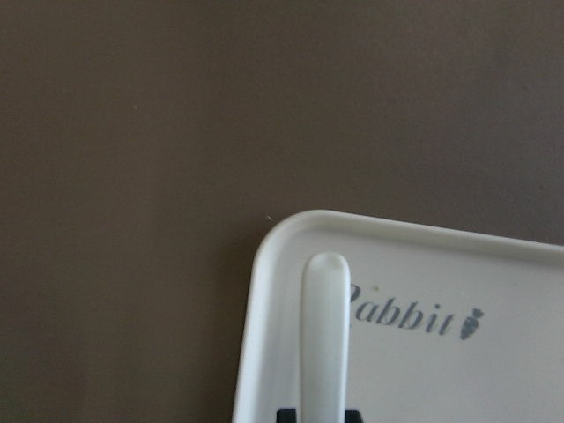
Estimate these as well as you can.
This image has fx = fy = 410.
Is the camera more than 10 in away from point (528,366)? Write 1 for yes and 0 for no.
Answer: 0
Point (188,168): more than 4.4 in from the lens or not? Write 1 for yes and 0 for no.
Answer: 1
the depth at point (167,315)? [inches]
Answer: 8.9 in
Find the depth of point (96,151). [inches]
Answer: 9.1 in
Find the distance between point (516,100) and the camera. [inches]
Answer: 8.1 in
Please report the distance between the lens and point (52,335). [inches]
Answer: 9.1 in
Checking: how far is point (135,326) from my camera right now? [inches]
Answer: 8.9 in
